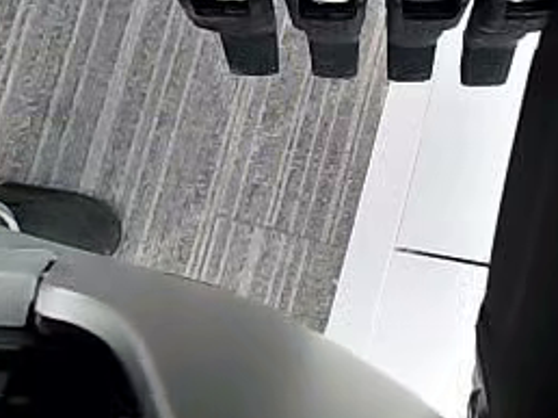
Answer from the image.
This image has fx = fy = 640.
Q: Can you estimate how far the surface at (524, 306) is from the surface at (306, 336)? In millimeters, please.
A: about 27 mm
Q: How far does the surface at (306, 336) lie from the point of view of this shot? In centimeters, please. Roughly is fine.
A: about 7 cm
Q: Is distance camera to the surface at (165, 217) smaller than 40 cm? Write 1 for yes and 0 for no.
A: 0
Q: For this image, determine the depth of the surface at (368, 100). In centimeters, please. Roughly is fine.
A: about 70 cm
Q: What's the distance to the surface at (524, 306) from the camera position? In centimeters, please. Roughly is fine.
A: about 6 cm
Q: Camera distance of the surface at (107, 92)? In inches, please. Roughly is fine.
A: about 24 in
